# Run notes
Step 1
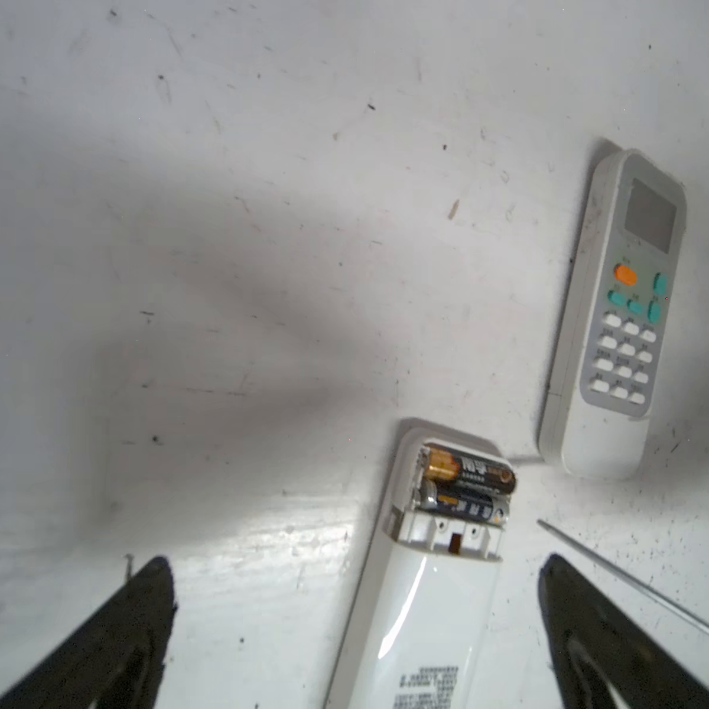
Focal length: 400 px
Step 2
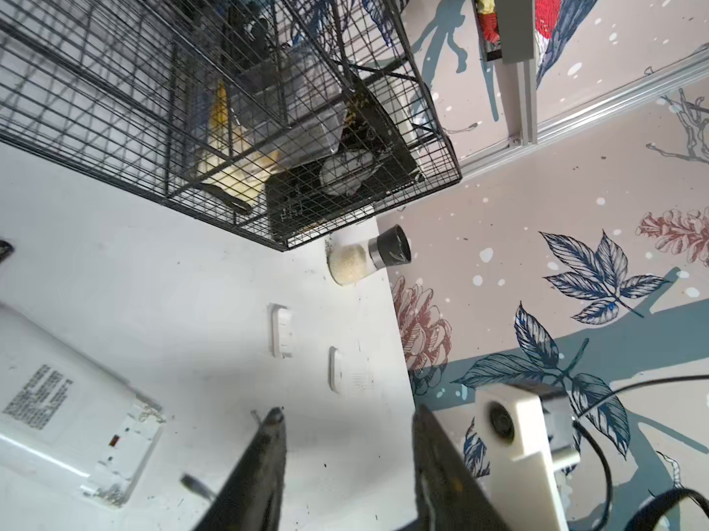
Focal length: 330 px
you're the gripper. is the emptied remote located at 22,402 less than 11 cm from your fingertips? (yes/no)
No.
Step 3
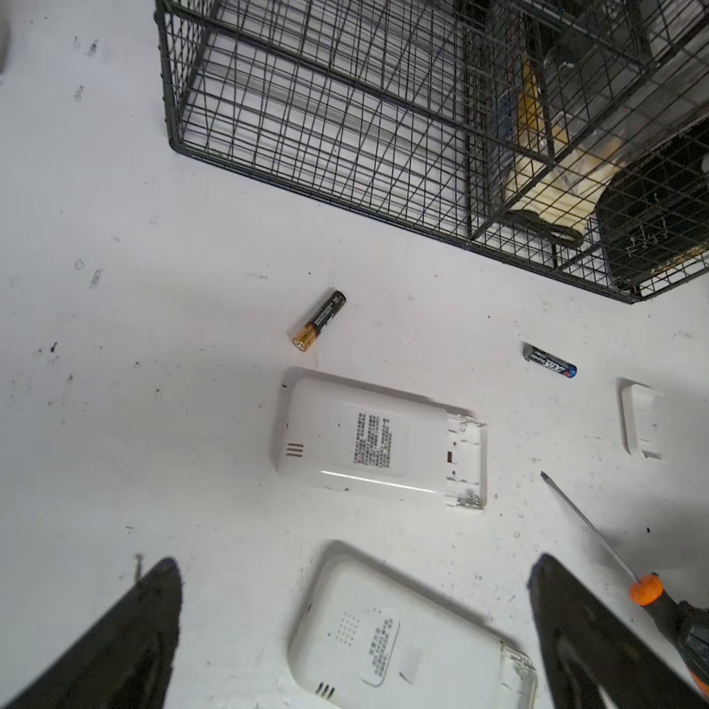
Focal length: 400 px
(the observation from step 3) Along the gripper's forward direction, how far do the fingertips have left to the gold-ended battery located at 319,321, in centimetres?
16
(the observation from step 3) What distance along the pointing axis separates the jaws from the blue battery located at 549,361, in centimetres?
20
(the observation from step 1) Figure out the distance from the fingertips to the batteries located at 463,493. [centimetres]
7
